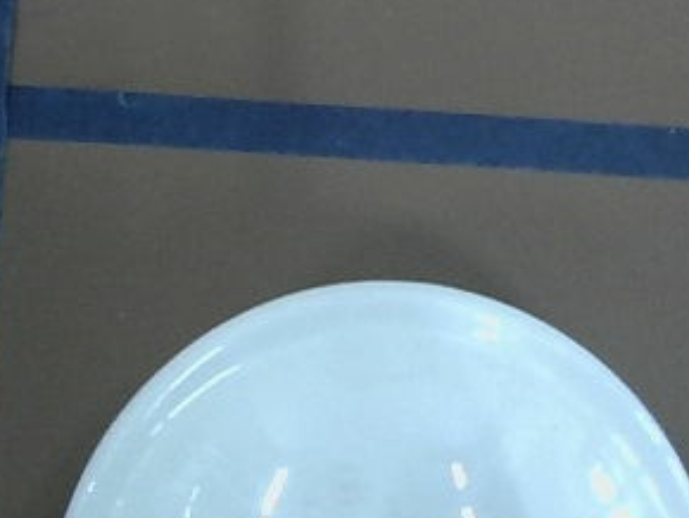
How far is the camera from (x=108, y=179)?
200 millimetres

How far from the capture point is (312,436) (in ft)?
0.62

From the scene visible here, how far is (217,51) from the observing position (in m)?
0.20

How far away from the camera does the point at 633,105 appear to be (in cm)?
20.2

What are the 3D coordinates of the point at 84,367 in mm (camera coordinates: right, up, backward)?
(-47, -19, -201)

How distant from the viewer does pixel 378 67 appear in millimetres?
201

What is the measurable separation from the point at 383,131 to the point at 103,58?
53mm

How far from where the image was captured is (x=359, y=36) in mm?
200

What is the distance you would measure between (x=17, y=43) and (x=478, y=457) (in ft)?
0.36

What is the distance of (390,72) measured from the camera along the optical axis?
20.1cm

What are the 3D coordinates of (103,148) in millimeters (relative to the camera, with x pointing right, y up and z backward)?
(-44, 20, -200)

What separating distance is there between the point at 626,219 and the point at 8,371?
11.5 centimetres

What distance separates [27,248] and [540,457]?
9.7 cm

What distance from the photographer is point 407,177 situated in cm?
20.2
